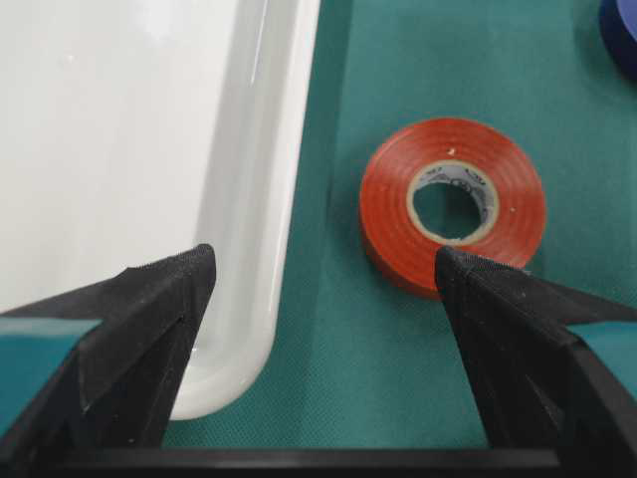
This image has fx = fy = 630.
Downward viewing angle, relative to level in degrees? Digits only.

73

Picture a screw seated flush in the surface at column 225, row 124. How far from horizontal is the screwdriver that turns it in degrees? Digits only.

89

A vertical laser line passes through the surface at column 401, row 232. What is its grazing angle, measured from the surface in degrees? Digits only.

90

